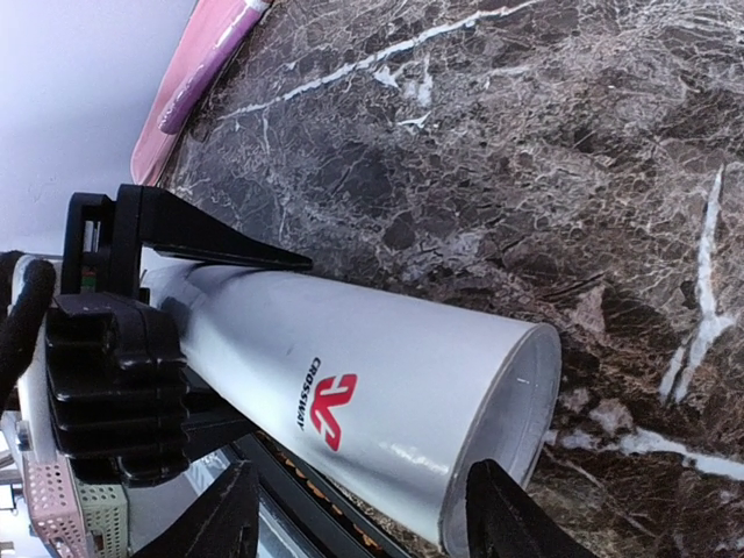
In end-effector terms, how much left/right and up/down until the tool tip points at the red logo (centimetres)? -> 1 centimetre left, 2 centimetres up
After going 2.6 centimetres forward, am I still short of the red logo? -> No
